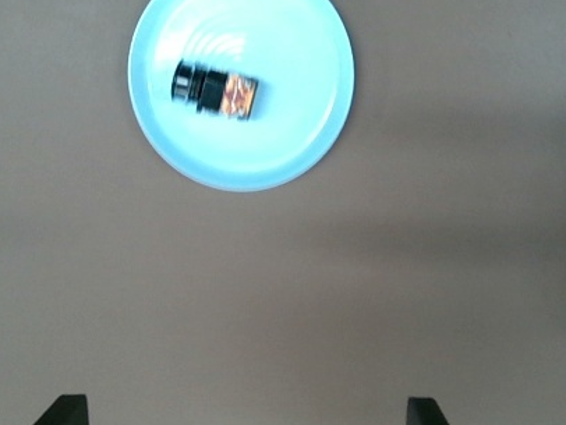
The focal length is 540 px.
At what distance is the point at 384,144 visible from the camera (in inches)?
18.39

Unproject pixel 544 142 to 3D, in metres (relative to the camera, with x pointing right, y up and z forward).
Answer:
(0.223, 0.060, 0.461)

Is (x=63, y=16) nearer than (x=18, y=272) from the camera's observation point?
Yes

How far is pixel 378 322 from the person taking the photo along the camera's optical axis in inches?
19.97

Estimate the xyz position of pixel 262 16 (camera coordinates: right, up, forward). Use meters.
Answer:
(-0.016, 0.159, 0.439)

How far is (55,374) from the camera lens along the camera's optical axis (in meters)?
0.53

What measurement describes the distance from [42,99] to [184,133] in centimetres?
12.8

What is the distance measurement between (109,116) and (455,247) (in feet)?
1.07

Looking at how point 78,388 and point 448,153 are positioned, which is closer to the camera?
point 448,153

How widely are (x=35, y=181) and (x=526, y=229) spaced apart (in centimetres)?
44.3

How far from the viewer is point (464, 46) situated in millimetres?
445

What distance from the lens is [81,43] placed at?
1.497ft

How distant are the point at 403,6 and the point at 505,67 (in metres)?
0.10

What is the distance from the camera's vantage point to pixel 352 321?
0.51m

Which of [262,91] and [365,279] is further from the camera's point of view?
[365,279]

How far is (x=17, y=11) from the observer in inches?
17.78

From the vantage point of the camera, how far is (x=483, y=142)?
46.3cm

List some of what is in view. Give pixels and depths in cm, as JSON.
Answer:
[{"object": "blue plate", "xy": [307, 117], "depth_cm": 45.7}]
